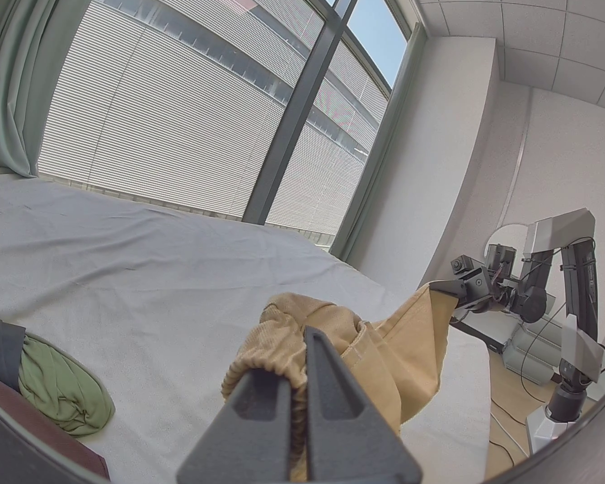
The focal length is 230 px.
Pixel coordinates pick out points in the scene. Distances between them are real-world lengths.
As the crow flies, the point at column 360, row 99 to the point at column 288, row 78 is 789 millimeters.
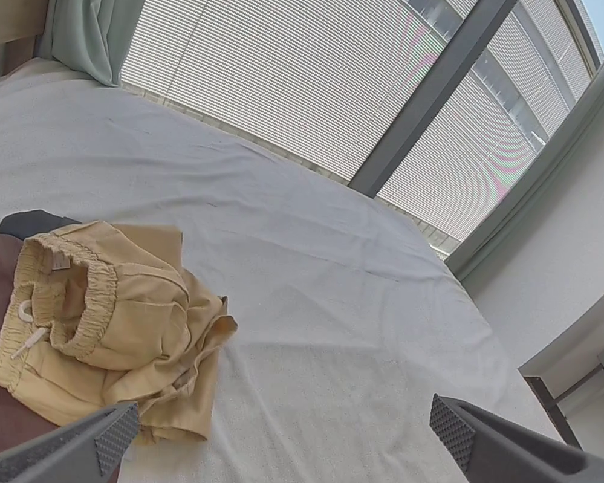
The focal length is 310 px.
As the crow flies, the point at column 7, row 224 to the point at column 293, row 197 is 830 millimeters.
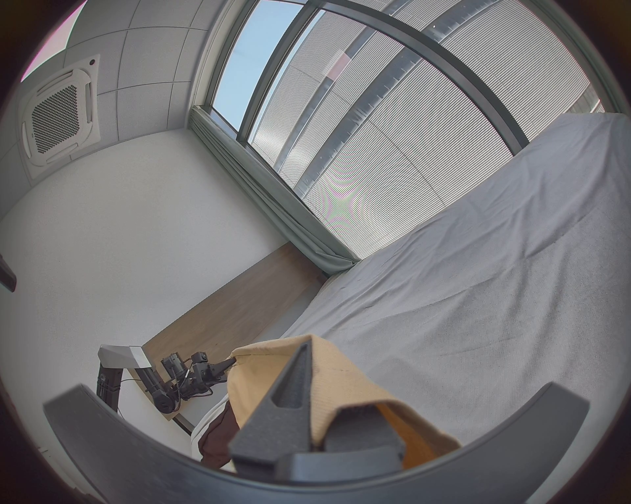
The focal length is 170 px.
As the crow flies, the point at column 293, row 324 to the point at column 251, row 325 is 269 millimeters.
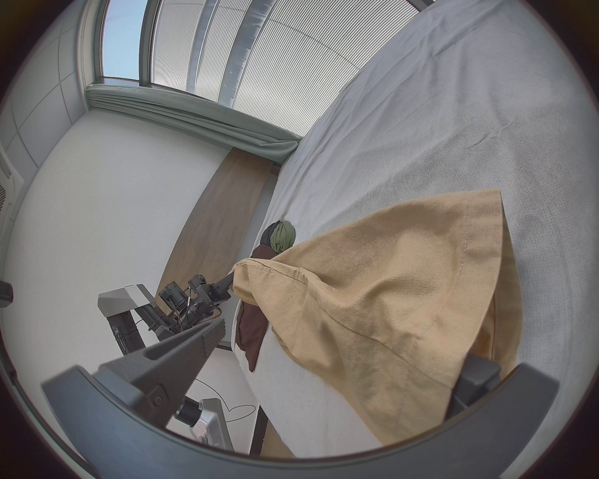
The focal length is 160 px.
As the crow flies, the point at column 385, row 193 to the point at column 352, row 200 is 80 millimeters.
